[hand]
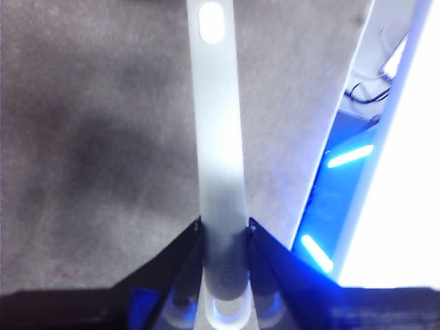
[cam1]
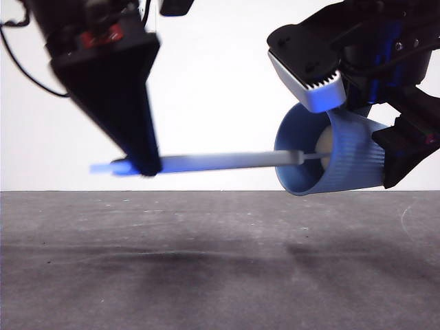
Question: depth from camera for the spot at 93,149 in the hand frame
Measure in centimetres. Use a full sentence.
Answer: Seen from the camera, the spot at 93,149 in the hand frame lies at a depth of 23 cm.

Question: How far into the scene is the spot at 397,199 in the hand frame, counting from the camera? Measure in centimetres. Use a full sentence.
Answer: The camera's distance to the spot at 397,199 in the hand frame comes out to 23 cm.

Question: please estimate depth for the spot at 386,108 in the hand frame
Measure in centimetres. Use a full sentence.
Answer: The estimated depth of the spot at 386,108 in the hand frame from the camera is 24 cm.

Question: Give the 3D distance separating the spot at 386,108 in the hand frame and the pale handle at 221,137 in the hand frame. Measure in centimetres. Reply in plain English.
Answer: Straight-line distance, the spot at 386,108 in the hand frame to the pale handle at 221,137 in the hand frame: 18 cm.

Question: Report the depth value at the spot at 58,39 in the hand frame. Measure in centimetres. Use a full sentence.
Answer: The depth of the spot at 58,39 in the hand frame is 23 cm.

